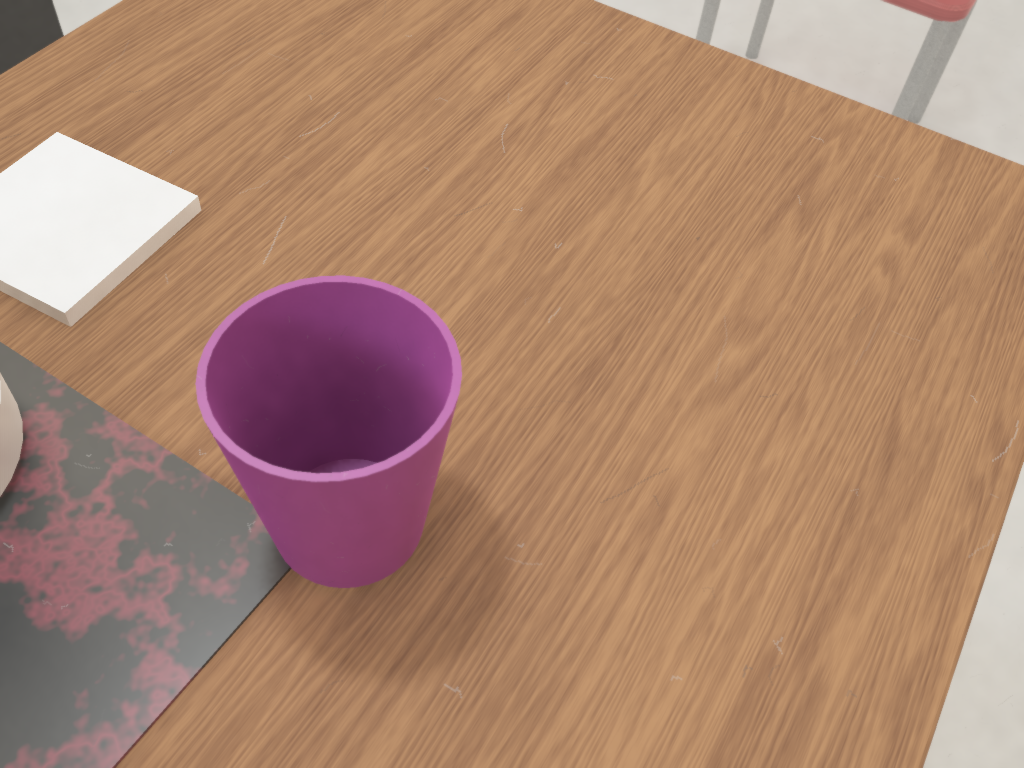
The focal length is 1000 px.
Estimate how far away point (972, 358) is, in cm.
48.4
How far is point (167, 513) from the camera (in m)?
0.401
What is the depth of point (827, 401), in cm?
46.2
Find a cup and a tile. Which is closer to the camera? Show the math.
Cup: at (334, 413), depth ≈ 39.8 cm
Tile: at (80, 225), depth ≈ 48.5 cm
Compare the depths: 39.8 < 48.5
Closer: cup
